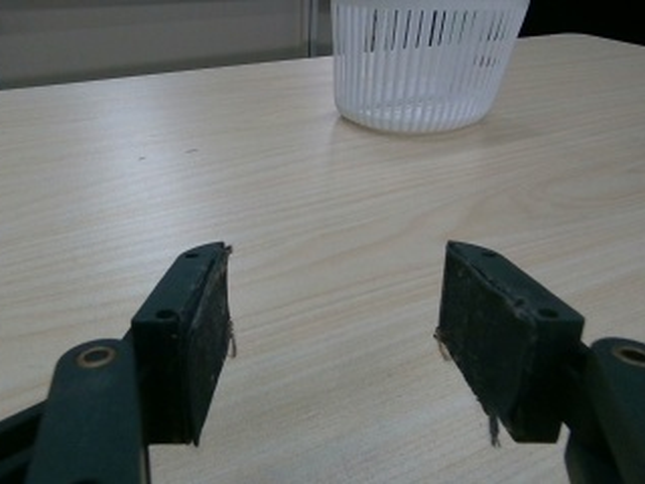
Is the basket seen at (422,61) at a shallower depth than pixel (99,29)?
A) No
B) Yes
B
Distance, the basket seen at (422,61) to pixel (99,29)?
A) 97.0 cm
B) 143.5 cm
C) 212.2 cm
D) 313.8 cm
B
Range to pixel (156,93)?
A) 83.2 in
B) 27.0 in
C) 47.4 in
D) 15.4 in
D
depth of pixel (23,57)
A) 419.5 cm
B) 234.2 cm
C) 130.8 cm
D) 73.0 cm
C
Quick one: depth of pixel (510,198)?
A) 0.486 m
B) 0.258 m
B
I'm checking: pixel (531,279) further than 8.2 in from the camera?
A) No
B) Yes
A
